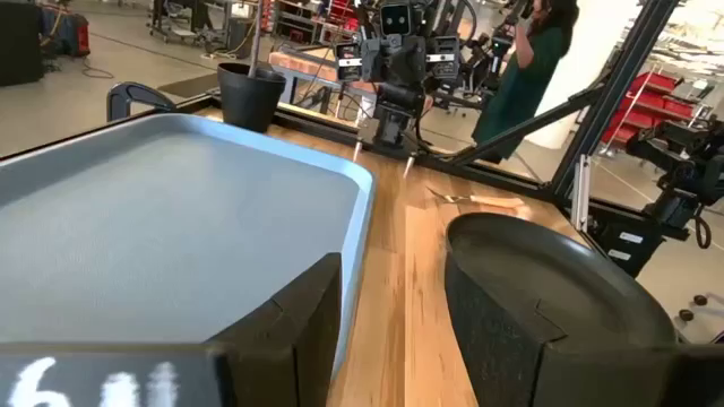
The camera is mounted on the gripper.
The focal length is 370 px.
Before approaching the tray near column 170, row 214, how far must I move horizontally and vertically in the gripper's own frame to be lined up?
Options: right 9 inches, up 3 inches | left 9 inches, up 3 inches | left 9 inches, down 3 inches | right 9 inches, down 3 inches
left 9 inches, down 3 inches
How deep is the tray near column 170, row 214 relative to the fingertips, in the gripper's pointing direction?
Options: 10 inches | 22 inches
10 inches
